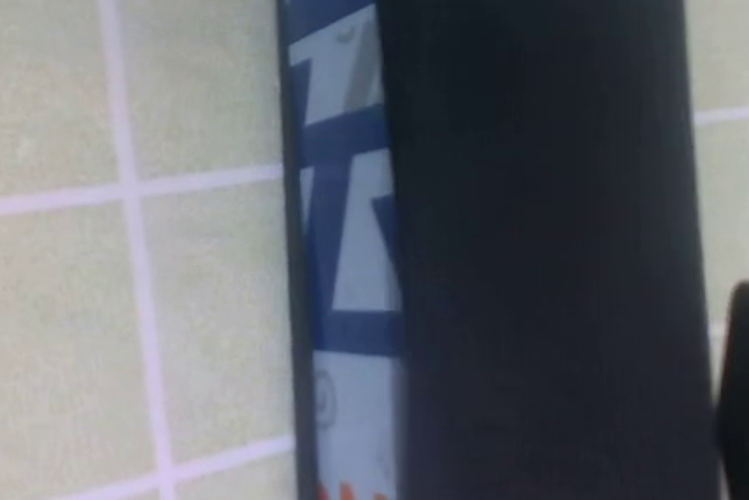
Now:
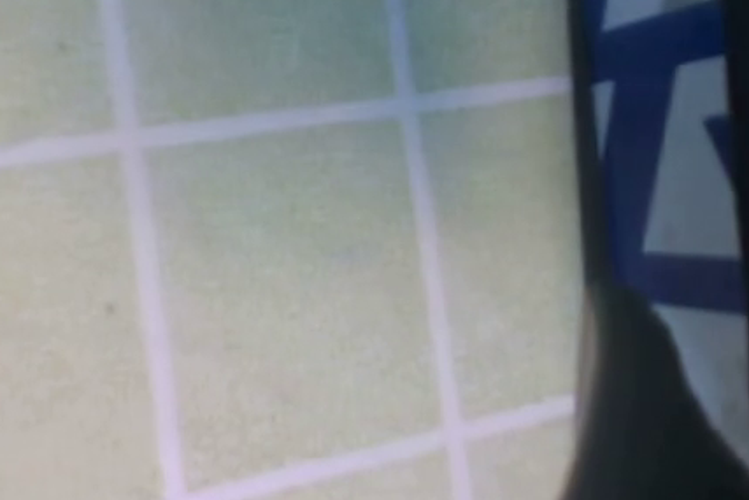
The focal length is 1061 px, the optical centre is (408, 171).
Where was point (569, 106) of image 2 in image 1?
[280, 187]
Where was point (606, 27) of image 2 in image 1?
[307, 122]
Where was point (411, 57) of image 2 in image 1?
[133, 148]
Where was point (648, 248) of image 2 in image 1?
[335, 307]
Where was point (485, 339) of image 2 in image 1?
[196, 392]
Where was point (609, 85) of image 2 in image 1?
[311, 170]
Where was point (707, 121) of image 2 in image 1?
[373, 202]
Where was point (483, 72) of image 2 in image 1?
[199, 161]
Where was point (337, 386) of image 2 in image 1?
[57, 438]
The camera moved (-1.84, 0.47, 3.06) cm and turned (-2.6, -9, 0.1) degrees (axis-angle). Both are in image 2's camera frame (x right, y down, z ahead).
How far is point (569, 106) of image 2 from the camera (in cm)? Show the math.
Same point in image 1: (280, 187)
Lens distortion: small
With the camera's turn undone = (280, 187) rotated by (2.6, 9, -0.1) degrees = (447, 139)
Shift in x = 447 - 569 = -122 px
Pixels from centre = 447 - 408 = 39 px
Depth = (focal length * move right - pixels from centre * move ahead) / shift = (1061 * (-1.84) - 39 * 3.06) / (-122) = (-1952.24 - 119.34) / (-122) = -2071.58 / (-122) = 17.0 cm
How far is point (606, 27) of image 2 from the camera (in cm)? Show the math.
Same point in image 1: (307, 122)
Lens distortion: small
With the camera's turn undone = (307, 122) rotated by (2.6, 9, -0.1) degrees = (474, 74)
Shift in x = 474 - 606 = -132 px
Pixels from centre = 474 - 408 = 66 px
Depth = (focal length * move right - pixels from centre * move ahead) / shift = (1061 * (-1.84) - 66 * 3.06) / (-132) = (-1952.24 - 201.96) / (-132) = -2154.2 / (-132) = 16.3 cm
